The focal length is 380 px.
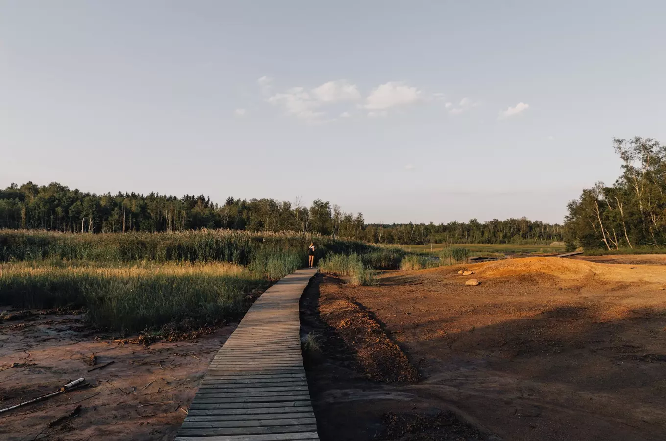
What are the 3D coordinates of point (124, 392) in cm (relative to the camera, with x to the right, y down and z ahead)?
(-260, 213, 475)

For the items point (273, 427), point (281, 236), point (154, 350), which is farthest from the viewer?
point (281, 236)

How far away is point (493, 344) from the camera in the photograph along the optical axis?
696 cm

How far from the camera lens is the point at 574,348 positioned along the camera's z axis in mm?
6699

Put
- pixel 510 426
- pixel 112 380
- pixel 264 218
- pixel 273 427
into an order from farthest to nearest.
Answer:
pixel 264 218 > pixel 112 380 > pixel 510 426 > pixel 273 427

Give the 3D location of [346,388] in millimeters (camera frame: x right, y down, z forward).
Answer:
(181, 2261, 5141)

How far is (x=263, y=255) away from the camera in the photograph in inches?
722

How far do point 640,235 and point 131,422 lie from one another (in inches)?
1664

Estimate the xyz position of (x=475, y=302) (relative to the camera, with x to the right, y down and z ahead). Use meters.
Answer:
(3.96, 2.27, 10.66)

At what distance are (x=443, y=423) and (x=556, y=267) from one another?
1216 centimetres

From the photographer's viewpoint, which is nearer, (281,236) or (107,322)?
(107,322)

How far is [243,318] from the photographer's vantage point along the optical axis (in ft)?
25.9

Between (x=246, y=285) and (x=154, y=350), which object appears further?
(x=246, y=285)

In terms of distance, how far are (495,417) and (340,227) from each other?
51086 millimetres

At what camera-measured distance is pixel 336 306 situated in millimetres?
9820

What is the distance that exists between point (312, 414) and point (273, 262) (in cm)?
1239

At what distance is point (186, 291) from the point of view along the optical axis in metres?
9.78

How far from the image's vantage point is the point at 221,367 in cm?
500

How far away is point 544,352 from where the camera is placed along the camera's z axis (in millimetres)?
6562

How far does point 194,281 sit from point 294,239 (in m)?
12.9

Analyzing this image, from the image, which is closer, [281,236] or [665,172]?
[281,236]

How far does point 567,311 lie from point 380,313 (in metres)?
4.42

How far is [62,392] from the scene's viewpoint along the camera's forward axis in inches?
183
